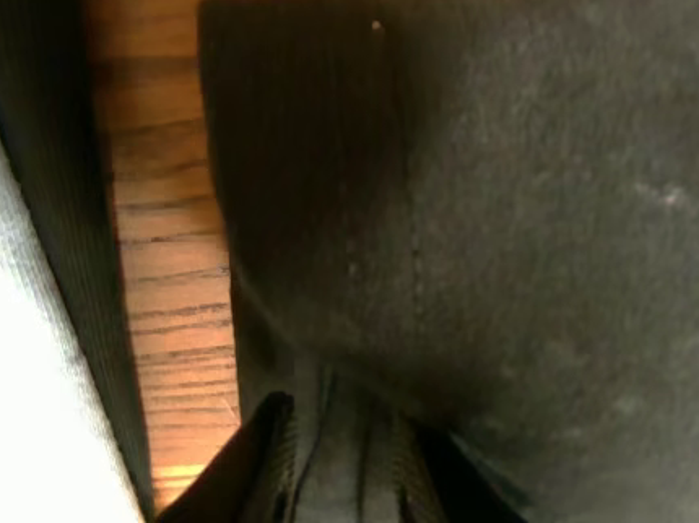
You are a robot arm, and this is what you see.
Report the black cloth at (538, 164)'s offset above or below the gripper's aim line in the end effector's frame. 4.6 centimeters up.
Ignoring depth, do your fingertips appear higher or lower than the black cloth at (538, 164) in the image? Lower.
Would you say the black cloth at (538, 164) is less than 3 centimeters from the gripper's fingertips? No.
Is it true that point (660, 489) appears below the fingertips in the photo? Yes.
